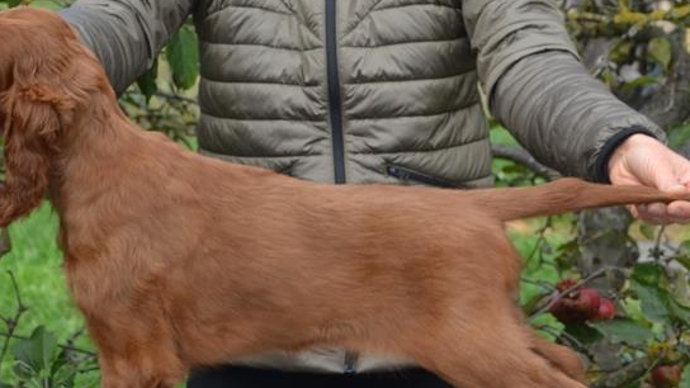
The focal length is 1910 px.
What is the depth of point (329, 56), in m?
2.03
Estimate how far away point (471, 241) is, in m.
1.70
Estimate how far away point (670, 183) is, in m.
1.64
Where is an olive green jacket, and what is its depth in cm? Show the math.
Position in the image: (367, 75)
Endpoints: (62, 14), (661, 136)
Size in pixels = √((661 − 62)² + (136 − 14)²) = 611 px
Real size ≈ 65.2 cm
Depth = focal length × real size ÷ size in pixels = 1910 × 65.2 ÷ 611 = 203.8 cm
